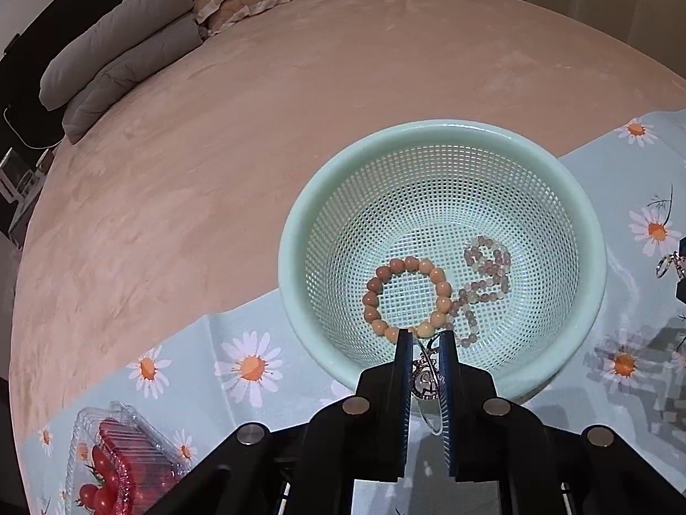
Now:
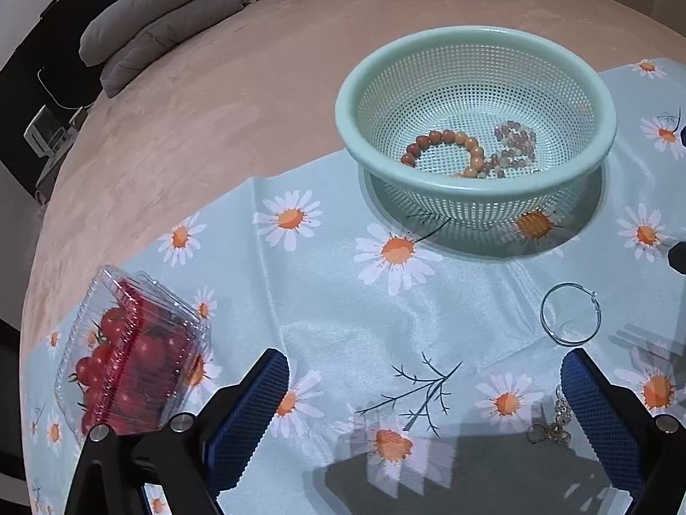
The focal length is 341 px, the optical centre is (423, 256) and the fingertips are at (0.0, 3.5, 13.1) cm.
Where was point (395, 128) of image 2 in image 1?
[354, 249]
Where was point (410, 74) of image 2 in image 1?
[369, 183]
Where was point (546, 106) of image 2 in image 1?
[522, 210]
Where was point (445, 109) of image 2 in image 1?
[408, 219]
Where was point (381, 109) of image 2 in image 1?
[338, 228]
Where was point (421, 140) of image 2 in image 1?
[382, 272]
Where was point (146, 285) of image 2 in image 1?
[126, 423]
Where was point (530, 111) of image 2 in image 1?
[505, 219]
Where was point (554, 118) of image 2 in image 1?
[532, 227]
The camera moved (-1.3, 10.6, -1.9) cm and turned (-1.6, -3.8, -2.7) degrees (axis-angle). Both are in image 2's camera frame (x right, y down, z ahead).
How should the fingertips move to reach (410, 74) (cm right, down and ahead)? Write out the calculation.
Match in image 1: (369, 183)
Lens distortion: too large to triangulate
Depth: about 28.8 cm
Right of the camera: about -1.2 cm
Down from the camera: about -17.1 cm
Offset = (right, down, depth) - fingertips = (-1.2, -17.1, 28.8) - (0.0, 3.5, 13.1) = (-1.2, -20.6, 15.7) cm
If I closed now, would that point be between the fingertips? no
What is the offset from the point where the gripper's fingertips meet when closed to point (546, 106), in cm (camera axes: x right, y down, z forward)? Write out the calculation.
Match in image 1: (522, 210)
Lens distortion: too large to triangulate
Depth: about 28.6 cm
Right of the camera: about 11.7 cm
Down from the camera: about -14.3 cm
Offset = (right, down, depth) - fingertips = (11.7, -14.3, 28.6) - (0.0, 3.5, 13.1) = (11.7, -17.8, 15.5) cm
If I closed now, would that point be between the fingertips? no
